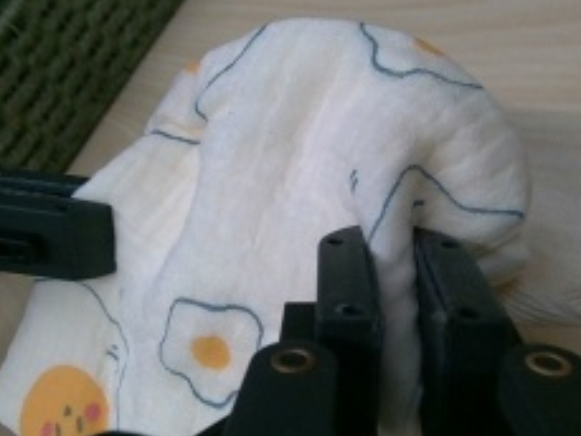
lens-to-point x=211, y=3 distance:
339 millimetres
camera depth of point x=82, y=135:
350 millimetres
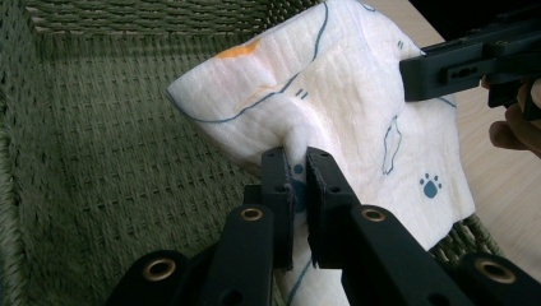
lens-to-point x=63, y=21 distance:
269 millimetres
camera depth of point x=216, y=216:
250 millimetres
